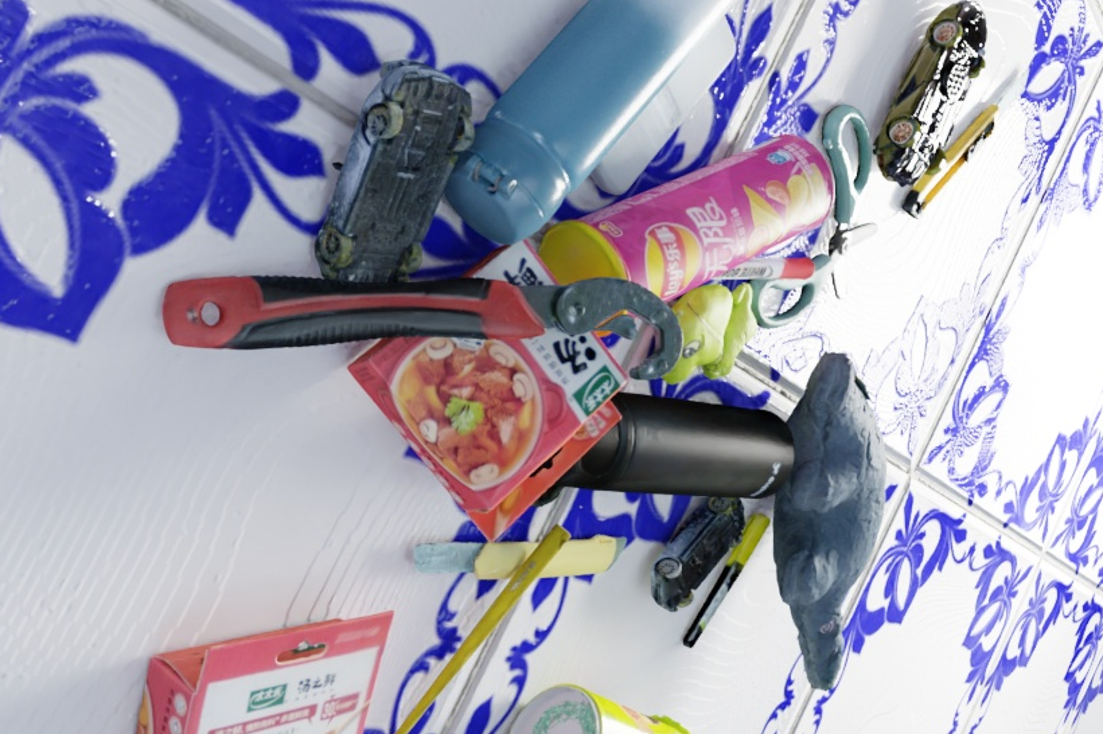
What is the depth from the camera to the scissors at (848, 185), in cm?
94.0
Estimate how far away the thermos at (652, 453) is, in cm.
83.9
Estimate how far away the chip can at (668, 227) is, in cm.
78.4
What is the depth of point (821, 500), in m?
0.955
